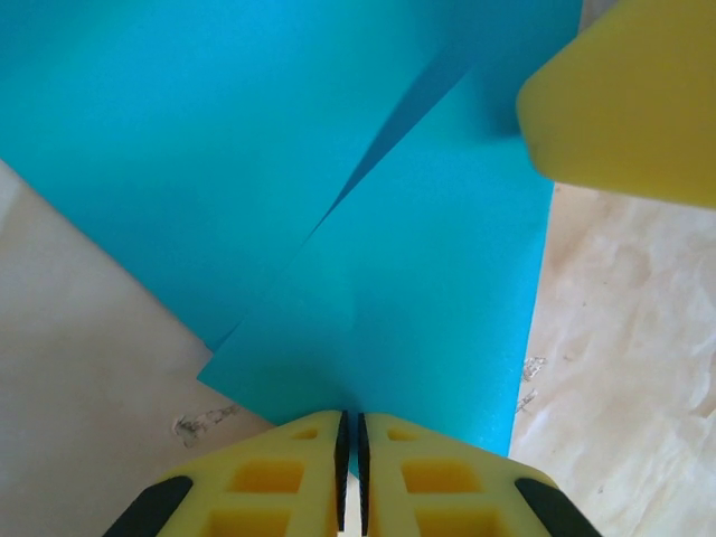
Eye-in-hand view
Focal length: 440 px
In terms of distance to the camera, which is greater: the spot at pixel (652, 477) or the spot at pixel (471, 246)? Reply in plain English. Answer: Between the spot at pixel (652, 477) and the spot at pixel (471, 246), the greater distance from the camera belongs to the spot at pixel (652, 477).
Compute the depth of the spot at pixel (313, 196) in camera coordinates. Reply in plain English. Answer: The depth of the spot at pixel (313, 196) is 8.3 centimeters.
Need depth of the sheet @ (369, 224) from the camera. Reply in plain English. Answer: Seen from the camera, the sheet @ (369, 224) lies at a depth of 8.9 centimeters.
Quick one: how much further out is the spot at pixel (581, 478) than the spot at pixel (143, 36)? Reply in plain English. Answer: Measured from the camera, the spot at pixel (581, 478) sits behind the spot at pixel (143, 36) by 6.4 centimeters.
